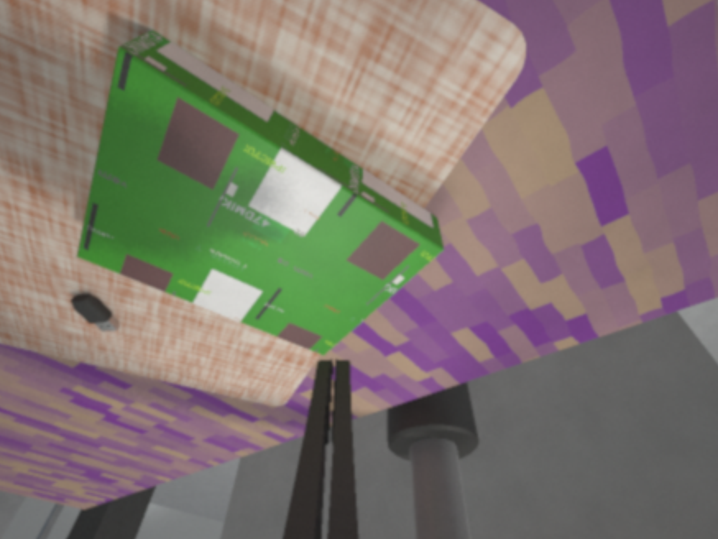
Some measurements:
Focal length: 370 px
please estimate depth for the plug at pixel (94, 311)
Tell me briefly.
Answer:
About 24.5 centimeters from the camera.
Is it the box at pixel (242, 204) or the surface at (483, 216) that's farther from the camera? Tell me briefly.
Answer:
The surface at (483, 216) is further.
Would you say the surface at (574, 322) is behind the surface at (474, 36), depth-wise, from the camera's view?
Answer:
yes
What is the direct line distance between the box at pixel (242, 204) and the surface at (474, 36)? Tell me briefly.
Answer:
It comes to 11.4 centimeters.
